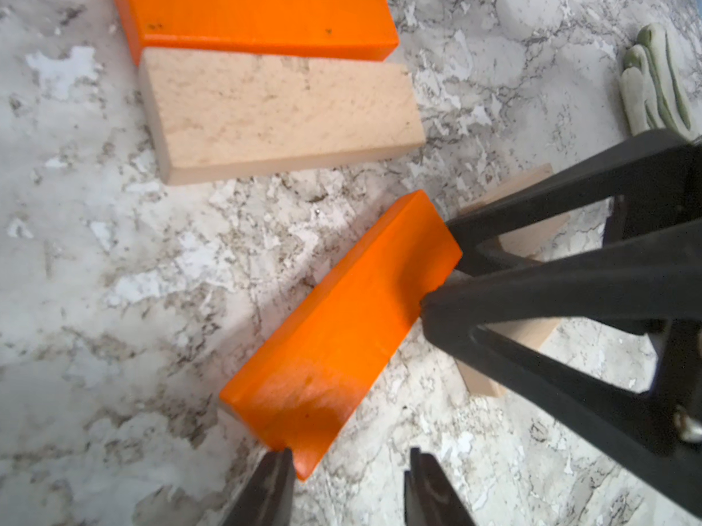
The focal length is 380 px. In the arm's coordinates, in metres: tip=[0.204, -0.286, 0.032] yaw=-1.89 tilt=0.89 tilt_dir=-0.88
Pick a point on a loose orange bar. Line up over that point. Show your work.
Loose orange bar: pixel (342, 316)
Where the gripper would land: (333, 459)
Offset right in the image: about 0.002 m
Offset up in the image: about 0.033 m
Image right, in the arm's axes = (cos(yaw), sin(yaw)) = (cos(-1.89), sin(-1.89)) = (-0.314, -0.949)
Image up, in the arm's axes = (-sin(yaw), cos(yaw)) = (0.949, -0.314)
Move = offset right * image right + offset up * image up = 0.002 * (-0.314, -0.949) + 0.033 * (0.949, -0.314) = (0.031, -0.012) m
New position = tip + move = (0.204, -0.286) + (0.031, -0.012) = (0.235, -0.298) m
Distance to move = sqrt(0.031^2 + (-0.012)^2) = 0.033 m
Lined up already (within 0.02 m)? 0.033 >= 0.02, so no
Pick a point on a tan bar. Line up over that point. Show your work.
Tan bar: pixel (283, 117)
Where the gripper would land: (333, 459)
Offset right in the image: about -0.017 m
Offset up in the image: about 0.086 m
Image right, in the arm's axes = (cos(yaw), sin(yaw)) = (cos(-1.89), sin(-1.89)) = (-0.314, -0.949)
Image up, in the arm's axes = (-sin(yaw), cos(yaw)) = (0.949, -0.314)
Move = offset right * image right + offset up * image up = -0.017 * (-0.314, -0.949) + 0.086 * (0.949, -0.314) = (0.087, -0.011) m
New position = tip + move = (0.204, -0.286) + (0.087, -0.011) = (0.291, -0.297) m
Distance to move = sqrt(0.087^2 + (-0.011)^2) = 0.088 m
Lined up already (within 0.02 m)? 0.088 >= 0.02, so no
